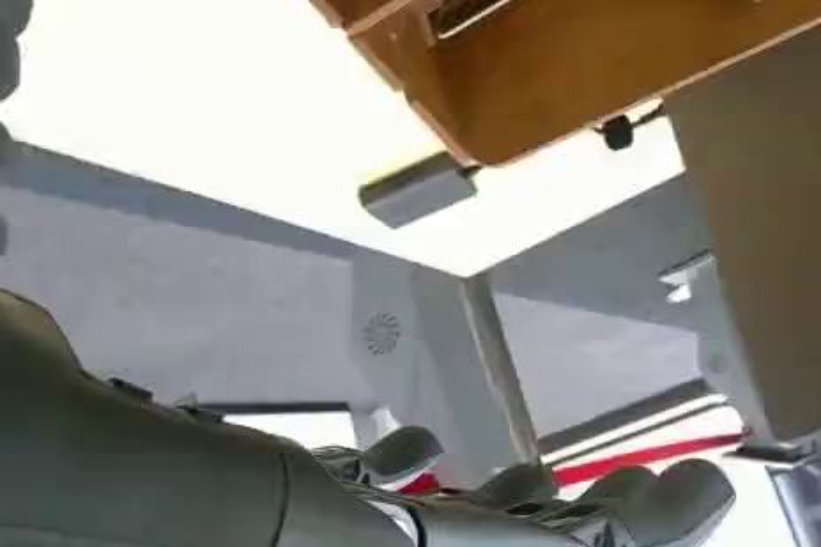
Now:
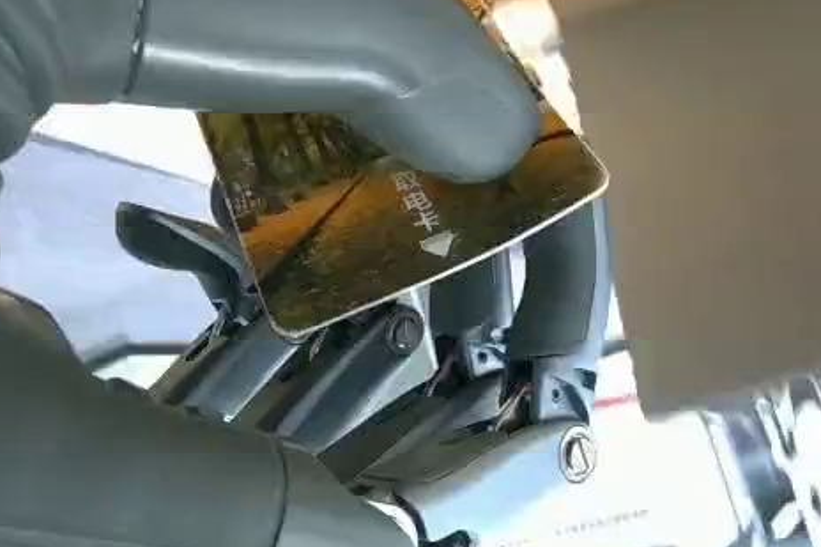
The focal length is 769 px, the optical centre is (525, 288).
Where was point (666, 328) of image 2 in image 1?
[788, 345]
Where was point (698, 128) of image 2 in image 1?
[800, 151]
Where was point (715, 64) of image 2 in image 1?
[813, 89]
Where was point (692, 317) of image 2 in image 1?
[812, 333]
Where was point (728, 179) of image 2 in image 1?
out of view
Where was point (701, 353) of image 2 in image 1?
out of view
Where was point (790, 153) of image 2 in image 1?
out of view
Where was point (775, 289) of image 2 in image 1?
out of view
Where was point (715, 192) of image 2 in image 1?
out of view
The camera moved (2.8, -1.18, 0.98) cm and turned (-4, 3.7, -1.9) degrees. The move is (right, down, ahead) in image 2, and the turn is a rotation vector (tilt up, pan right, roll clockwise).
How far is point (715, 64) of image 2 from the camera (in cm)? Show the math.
Match in image 1: (813, 89)
Lens distortion: small
Without the rotation = (813, 89) rotated by (4, -3.7, 1.9) degrees = (770, 45)
Parallax in x = 770 - 715 = 55 px
Pixels from centre = 770 - 525 = 245 px
Depth = (focal length × move right - pixels from centre × move ahead) / parallax = (769 × 2.8 - 245 × 0.98) / 55 = (2153.2 - 240.1) / 55 = 1913.1 / 55 = 34.8 cm
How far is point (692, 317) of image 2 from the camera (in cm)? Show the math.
Match in image 1: (812, 333)
Lens distortion: small
Without the rotation = (812, 333) rotated by (4, -3.7, 1.9) degrees = (755, 287)
Parallax in x = 755 - 692 = 63 px
Pixels from centre = 755 - 525 = 230 px
Depth = (focal length × move right - pixels from centre × move ahead) / parallax = (769 × 2.8 - 230 × 0.98) / 63 = (2153.2 - 225.4) / 63 = 1927.8 / 63 = 30.6 cm
